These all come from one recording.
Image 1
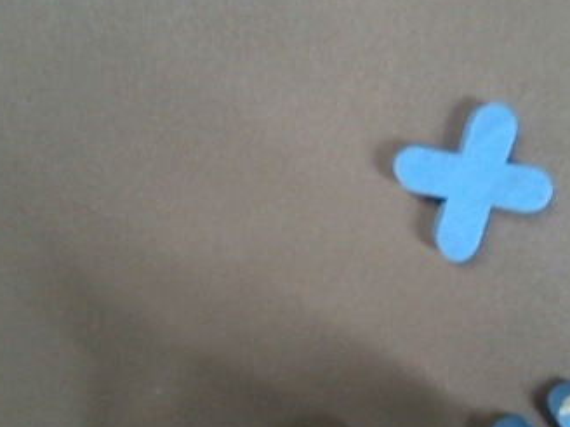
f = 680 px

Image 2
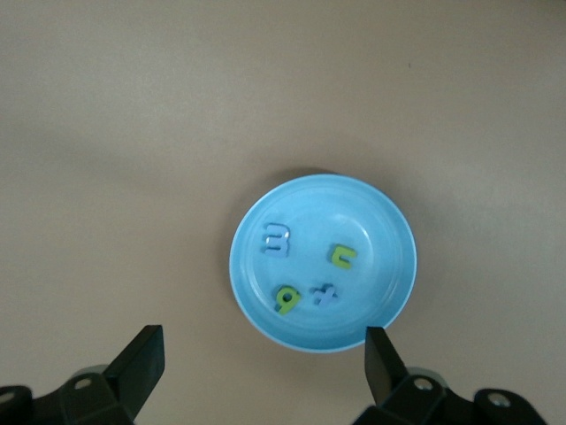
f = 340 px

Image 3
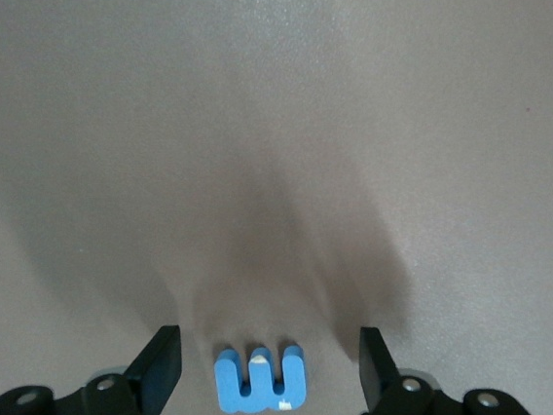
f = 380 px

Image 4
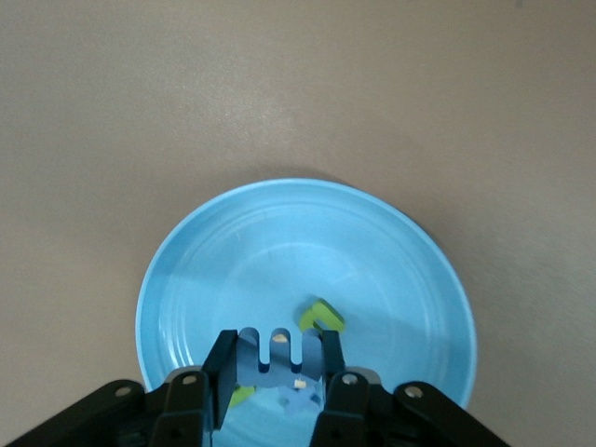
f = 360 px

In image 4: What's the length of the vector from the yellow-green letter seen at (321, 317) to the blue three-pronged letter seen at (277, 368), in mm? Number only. 93
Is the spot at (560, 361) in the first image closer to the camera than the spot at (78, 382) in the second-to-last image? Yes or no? Yes
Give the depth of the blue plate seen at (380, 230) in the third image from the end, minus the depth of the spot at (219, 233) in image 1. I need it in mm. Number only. 236
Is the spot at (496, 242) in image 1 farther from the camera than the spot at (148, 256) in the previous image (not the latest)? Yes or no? No
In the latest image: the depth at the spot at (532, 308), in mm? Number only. 215
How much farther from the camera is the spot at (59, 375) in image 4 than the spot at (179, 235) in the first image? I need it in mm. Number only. 128
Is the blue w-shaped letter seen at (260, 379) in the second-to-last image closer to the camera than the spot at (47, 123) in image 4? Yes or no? Yes
